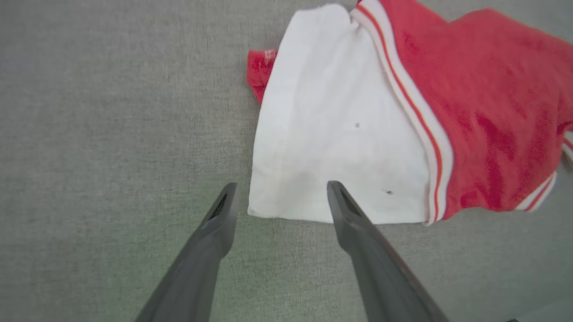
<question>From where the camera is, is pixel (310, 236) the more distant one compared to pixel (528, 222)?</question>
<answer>nope</answer>
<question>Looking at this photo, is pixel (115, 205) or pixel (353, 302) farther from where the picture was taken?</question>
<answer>pixel (353, 302)</answer>
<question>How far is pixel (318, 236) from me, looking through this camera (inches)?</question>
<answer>around 5.5 in</answer>
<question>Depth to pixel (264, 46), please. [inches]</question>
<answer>around 6.1 in</answer>
